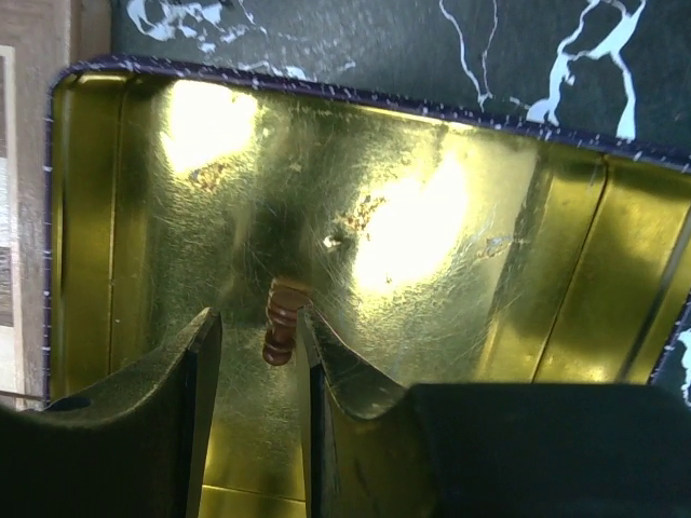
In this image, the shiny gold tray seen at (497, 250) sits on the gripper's right.
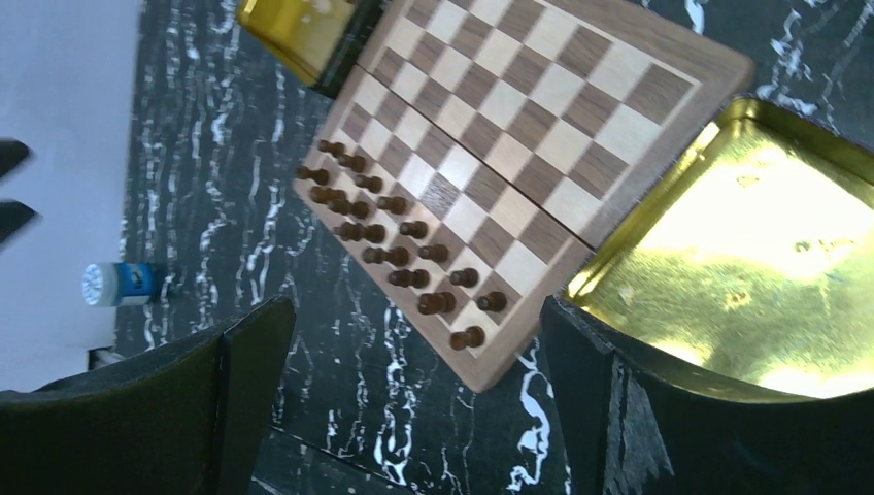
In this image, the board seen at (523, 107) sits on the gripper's right.
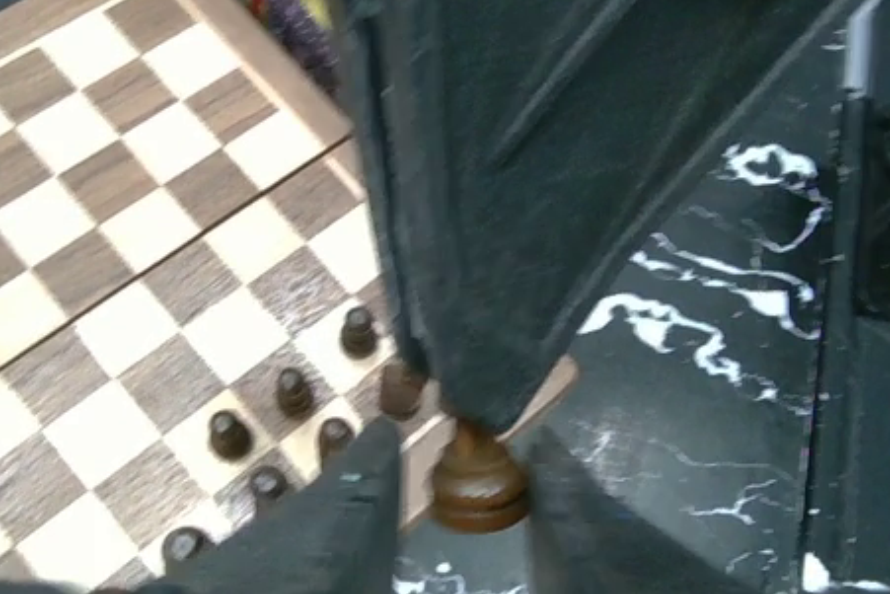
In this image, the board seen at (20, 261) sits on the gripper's left.
